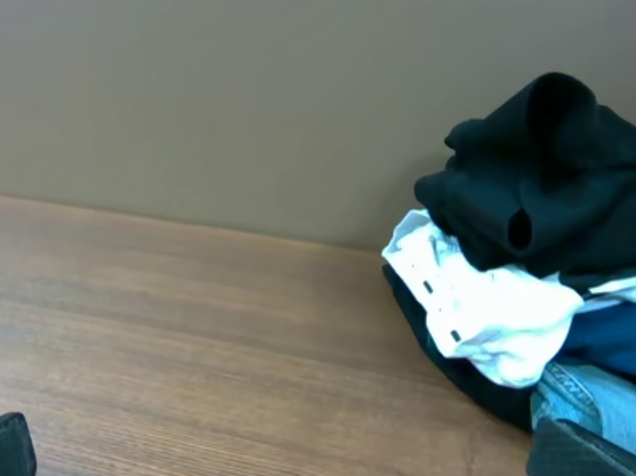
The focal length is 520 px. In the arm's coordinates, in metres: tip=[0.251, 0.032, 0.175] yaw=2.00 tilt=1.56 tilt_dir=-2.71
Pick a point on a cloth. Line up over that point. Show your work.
Cloth: at (499, 310)
Spot straight below the gripper: below the picture
Error right in the picture ≈ 0.150 m
Error up in the picture ≈ 0.238 m
Picture right, in the arm's axes = (cos(yaw), sin(yaw)) = (cos(2.00), sin(2.00)) = (-0.416, 0.909)
Picture up, in the arm's axes = (-sin(yaw), cos(yaw)) = (-0.909, -0.416)
Move = error right · picture right + error up · picture up = 0.150 · (-0.416, 0.909) + 0.238 · (-0.909, -0.416) = (-0.279, 0.037) m
New position = tip + move = (0.251, 0.032) + (-0.279, 0.037) = (-0.028, 0.069) m
Length of the move = √((-0.279)² + 0.037²) = 0.281 m
Lined up before the move (within 0.02 m)? 0.281 ≥ 0.02, so no
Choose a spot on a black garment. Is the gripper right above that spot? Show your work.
Black garment: at (563, 194)
Spot straight below the gripper: below the picture
Error right in the picture ≈ 0.201 m
Error up in the picture ≈ 0.298 m
Picture right, in the arm's axes = (cos(yaw), sin(yaw)) = (cos(2.00), sin(2.00)) = (-0.416, 0.909)
Picture up, in the arm's axes = (-sin(yaw), cos(yaw)) = (-0.909, -0.416)
Move = error right · picture right + error up · picture up = 0.201 · (-0.416, 0.909) + 0.298 · (-0.909, -0.416) = (-0.354, 0.059) m
New position = tip + move = (0.251, 0.032) + (-0.354, 0.059) = (-0.103, 0.091) m
Length of the move = √((-0.354)² + 0.059²) = 0.359 m
Lined up (within 0.02 m)? 0.359 ≥ 0.02, so no
